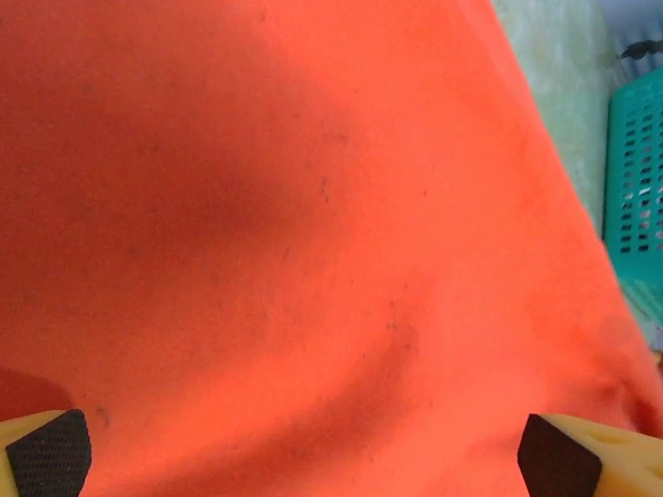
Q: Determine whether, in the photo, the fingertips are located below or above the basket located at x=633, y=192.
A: below
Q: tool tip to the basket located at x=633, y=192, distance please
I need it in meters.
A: 0.449
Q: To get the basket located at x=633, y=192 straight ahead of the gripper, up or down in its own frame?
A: down
